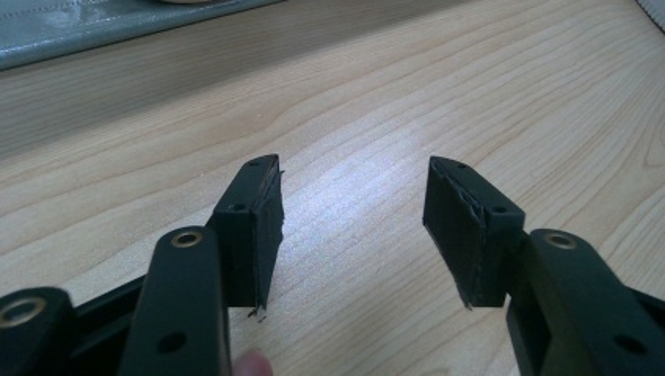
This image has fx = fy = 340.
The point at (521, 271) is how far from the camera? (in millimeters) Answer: 74mm
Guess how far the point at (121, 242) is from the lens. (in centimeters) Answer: 12.0cm
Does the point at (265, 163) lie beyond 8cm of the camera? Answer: yes
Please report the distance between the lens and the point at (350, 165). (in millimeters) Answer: 156mm
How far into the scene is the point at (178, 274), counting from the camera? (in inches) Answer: 2.5in
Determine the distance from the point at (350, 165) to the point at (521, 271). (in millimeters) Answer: 94mm
